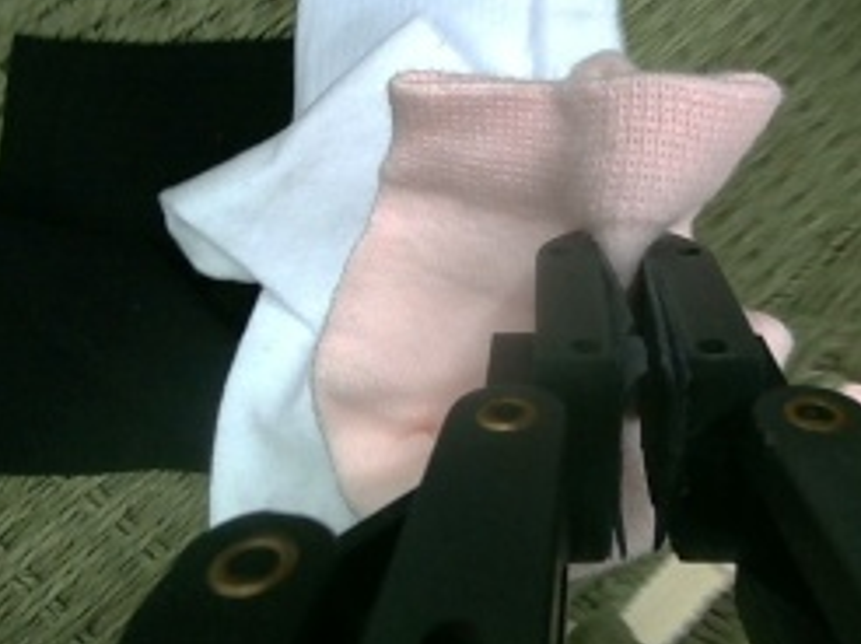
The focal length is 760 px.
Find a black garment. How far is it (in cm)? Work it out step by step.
Position in the image: (22, 337)
Edge pixels: (49, 43), (49, 470)
Apparent size = 470 - 43 = 427 px
True size: about 11.7 cm
Distance = focal length * true size / apparent size = 760 * 11.7 / 427 = 20.8 cm
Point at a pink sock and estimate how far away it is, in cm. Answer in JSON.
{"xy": [600, 152], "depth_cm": 10.9}
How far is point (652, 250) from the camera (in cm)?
11.2
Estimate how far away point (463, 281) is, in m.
0.139
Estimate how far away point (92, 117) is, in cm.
20.8
